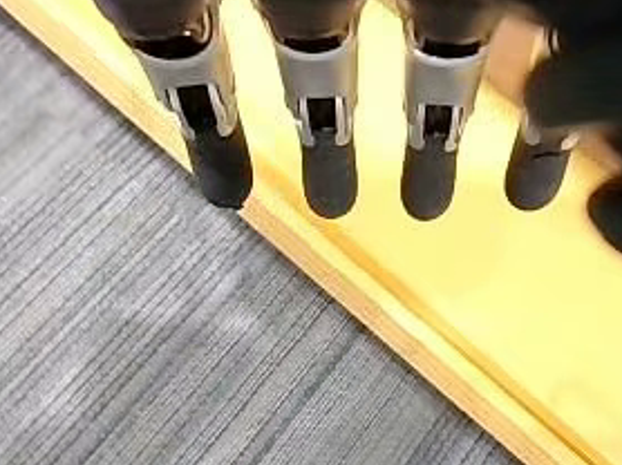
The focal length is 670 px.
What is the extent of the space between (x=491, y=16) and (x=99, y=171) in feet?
1.585

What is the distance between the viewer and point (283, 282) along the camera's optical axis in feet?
1.770

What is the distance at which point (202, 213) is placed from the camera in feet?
1.791

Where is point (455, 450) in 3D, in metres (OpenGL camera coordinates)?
(0.117, -0.175, -0.517)

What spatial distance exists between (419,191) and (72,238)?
0.406 m

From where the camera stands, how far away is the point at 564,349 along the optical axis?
334 mm

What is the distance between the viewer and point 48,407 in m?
0.486

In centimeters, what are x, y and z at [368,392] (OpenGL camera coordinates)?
(4.6, -12.7, -52.2)

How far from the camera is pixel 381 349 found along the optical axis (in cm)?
53.4

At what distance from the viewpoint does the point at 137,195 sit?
0.543 metres

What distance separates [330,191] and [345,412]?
0.361 metres

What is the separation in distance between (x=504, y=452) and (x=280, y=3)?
1.651 feet

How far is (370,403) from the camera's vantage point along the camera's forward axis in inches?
20.45

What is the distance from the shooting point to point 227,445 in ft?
1.623

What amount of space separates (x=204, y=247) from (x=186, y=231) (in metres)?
0.018

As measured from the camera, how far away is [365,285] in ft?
1.092

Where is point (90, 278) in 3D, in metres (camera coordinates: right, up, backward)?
(-0.162, -0.036, -0.519)

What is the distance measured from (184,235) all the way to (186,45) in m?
0.423
